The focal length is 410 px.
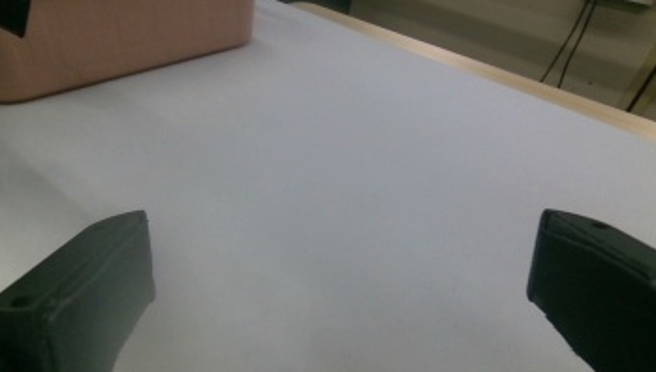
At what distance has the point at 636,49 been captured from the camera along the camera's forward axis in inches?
47.45

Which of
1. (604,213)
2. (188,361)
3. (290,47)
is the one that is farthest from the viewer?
(290,47)

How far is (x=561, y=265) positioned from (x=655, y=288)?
0.057 feet

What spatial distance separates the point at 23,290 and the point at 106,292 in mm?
13

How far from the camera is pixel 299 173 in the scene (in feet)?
0.833

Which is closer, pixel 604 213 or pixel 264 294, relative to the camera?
pixel 264 294

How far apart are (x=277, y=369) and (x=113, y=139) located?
7.47 inches

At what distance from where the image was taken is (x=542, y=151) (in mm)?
309

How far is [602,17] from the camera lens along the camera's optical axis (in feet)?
3.958

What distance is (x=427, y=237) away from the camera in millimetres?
222

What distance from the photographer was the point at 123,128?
0.271 m

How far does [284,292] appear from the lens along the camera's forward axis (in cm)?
18.2

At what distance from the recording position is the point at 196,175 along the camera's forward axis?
9.49 inches

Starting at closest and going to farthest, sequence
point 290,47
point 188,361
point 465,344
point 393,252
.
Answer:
1. point 188,361
2. point 465,344
3. point 393,252
4. point 290,47

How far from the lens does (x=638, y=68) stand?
1.224m

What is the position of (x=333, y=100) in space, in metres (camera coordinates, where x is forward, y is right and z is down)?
(0.337, 0.004, -0.070)

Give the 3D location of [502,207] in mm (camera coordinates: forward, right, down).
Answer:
(250, 104, 13)

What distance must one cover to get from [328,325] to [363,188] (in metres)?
0.099

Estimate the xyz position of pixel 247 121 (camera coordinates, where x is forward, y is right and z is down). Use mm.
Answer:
(297, -59, -47)

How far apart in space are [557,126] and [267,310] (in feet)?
0.946

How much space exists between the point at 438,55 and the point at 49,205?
0.441 metres

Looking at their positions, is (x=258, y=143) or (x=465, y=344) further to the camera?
(x=258, y=143)

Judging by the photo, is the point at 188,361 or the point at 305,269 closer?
the point at 188,361
